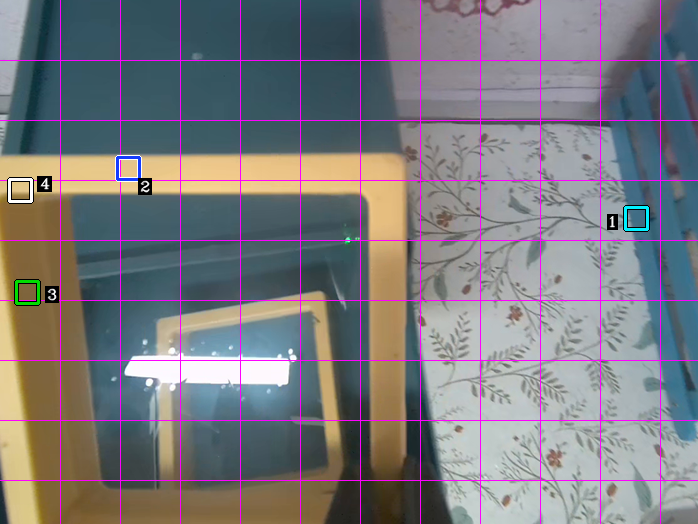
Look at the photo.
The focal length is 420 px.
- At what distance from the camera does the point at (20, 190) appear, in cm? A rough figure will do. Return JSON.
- {"estimate_cm": 10}
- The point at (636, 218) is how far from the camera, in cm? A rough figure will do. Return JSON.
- {"estimate_cm": 37}
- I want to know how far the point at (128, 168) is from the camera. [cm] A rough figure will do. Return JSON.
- {"estimate_cm": 10}
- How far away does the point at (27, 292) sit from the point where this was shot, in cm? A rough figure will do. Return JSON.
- {"estimate_cm": 11}
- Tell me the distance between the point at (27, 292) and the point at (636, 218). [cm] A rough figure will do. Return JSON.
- {"estimate_cm": 44}
